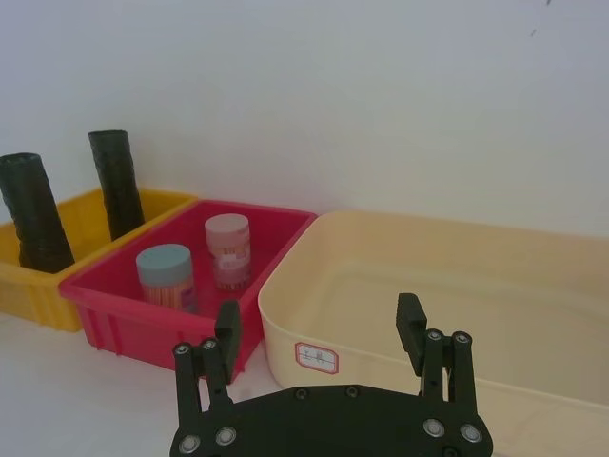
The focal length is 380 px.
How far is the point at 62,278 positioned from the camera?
347 millimetres

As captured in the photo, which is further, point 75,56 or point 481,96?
point 75,56

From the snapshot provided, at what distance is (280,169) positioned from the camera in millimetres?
489

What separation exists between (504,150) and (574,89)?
78 mm

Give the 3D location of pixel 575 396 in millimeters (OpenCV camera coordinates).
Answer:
(225, 138, 305)

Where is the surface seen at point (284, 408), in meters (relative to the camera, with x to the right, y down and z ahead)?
(-0.005, 0.054, 0.112)

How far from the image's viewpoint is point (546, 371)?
32.9 cm

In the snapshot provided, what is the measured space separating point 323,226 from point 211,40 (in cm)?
26.1

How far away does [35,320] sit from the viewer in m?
0.394

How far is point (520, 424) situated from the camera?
0.224 m

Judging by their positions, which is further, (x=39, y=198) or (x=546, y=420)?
(x=39, y=198)

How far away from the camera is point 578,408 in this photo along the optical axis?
0.204 metres

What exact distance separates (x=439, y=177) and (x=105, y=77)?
47.1 cm

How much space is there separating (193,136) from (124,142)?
89 mm

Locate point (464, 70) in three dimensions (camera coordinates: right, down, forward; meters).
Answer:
(0.164, -0.159, 0.375)

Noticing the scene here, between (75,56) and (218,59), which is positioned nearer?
(218,59)

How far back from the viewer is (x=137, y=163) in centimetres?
57.0

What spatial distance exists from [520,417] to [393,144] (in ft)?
0.968

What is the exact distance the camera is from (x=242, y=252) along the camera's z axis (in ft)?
1.398

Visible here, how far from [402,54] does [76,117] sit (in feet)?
1.610

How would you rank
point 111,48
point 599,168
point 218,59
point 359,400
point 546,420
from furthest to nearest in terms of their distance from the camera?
point 111,48 → point 218,59 → point 599,168 → point 546,420 → point 359,400

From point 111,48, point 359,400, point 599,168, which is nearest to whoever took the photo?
point 359,400

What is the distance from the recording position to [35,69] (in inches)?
22.30
